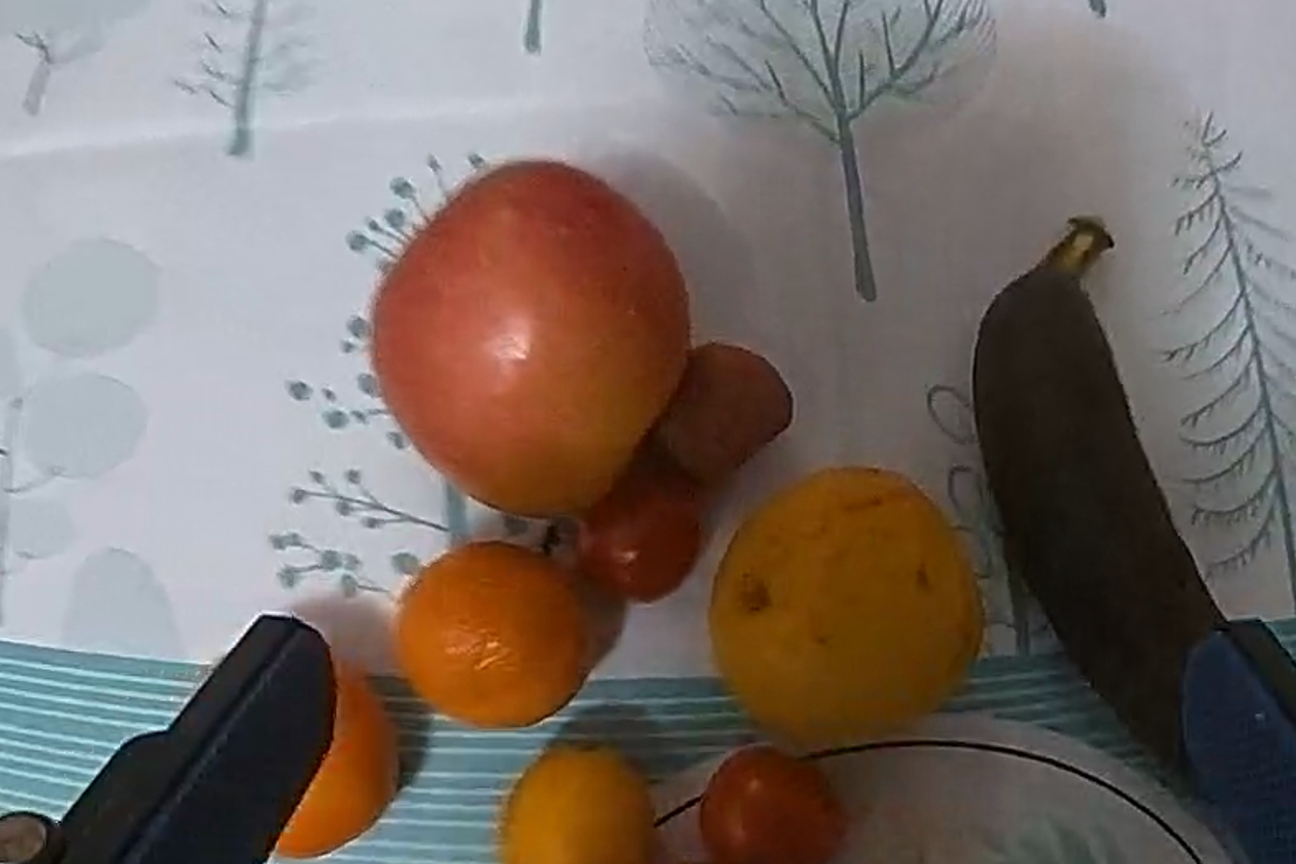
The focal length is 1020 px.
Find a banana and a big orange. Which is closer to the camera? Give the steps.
Banana: pixel (1082, 478), depth ≈ 21.0 cm
Big orange: pixel (846, 605), depth ≈ 17.8 cm
Depths: 17.8 < 21.0
Answer: big orange
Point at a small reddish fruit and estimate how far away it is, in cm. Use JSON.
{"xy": [731, 404], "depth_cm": 20.7}
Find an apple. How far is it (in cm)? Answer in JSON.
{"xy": [533, 338], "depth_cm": 17.5}
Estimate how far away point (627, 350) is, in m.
0.18
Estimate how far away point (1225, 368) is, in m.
0.25
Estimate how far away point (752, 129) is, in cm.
26.1
